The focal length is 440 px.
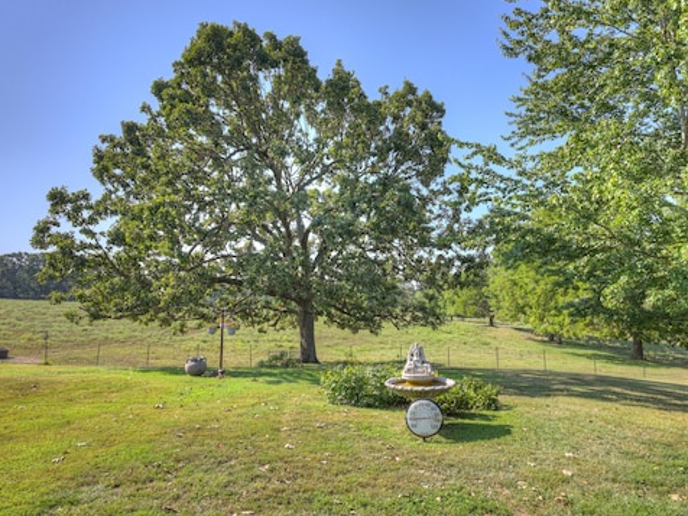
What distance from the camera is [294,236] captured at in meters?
25.0

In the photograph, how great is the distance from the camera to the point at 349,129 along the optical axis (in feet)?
78.2

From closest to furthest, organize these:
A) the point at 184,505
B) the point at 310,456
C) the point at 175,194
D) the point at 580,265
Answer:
1. the point at 184,505
2. the point at 310,456
3. the point at 580,265
4. the point at 175,194

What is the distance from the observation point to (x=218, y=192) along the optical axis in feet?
69.6

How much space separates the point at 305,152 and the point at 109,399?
14.0m

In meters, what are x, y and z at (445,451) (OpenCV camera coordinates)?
(1.94, 3.66, 8.11)

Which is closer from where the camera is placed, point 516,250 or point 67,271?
point 516,250

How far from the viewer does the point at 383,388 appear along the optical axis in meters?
12.6

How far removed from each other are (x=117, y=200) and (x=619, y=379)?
2841cm

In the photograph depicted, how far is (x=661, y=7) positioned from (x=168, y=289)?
815 inches

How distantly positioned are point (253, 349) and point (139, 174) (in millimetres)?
16488

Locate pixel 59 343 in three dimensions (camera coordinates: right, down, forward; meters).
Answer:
(-23.94, 7.28, 39.84)

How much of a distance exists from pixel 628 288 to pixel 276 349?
27880 millimetres

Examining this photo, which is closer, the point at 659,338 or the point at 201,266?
the point at 659,338

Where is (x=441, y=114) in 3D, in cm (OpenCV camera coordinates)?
(561, -815, 2474)

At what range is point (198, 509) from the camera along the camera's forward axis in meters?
5.96

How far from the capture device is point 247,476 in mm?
7024

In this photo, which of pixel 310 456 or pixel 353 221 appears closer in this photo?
pixel 310 456

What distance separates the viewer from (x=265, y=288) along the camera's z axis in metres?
21.5

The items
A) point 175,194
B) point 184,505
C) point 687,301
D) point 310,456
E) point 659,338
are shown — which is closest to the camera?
point 184,505

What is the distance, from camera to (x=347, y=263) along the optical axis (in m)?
21.6

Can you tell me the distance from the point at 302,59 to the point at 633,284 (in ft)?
60.0

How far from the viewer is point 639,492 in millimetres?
6130
